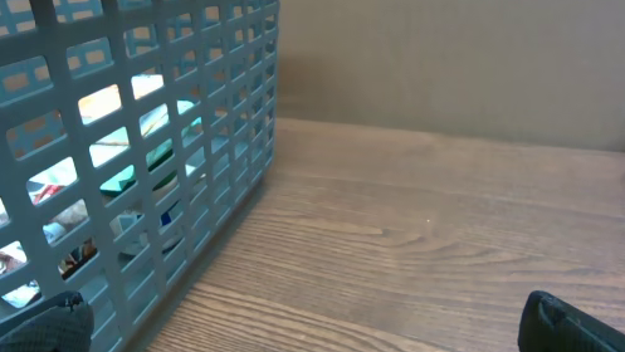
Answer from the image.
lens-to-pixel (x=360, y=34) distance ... 23 inches
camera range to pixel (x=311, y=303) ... 13 inches
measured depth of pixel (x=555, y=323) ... 3 inches
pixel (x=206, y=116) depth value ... 12 inches
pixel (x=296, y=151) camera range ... 22 inches
